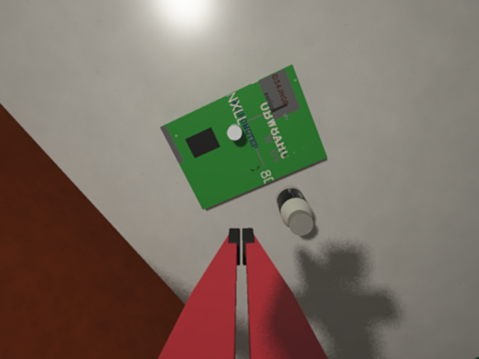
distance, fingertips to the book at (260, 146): 28.5 centimeters
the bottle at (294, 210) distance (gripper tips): 23.2 centimeters
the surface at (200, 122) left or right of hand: left
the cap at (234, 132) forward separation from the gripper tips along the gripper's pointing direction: 25.3 centimeters
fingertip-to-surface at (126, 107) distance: 35.2 centimeters
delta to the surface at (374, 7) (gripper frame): 18.0 centimeters right; 19.2 centimeters up; 29.4 centimeters forward
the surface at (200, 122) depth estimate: 41.0 centimeters
